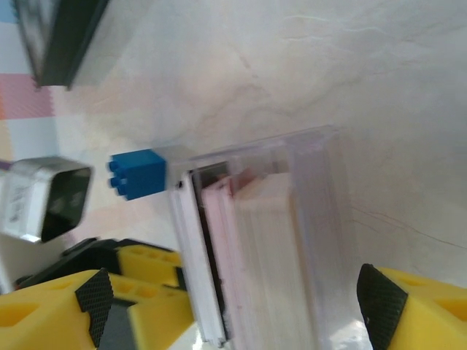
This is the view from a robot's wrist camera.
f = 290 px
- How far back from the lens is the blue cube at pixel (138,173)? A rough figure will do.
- Its depth is about 0.24 m.
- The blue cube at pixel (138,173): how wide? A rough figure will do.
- About 0.05 m.
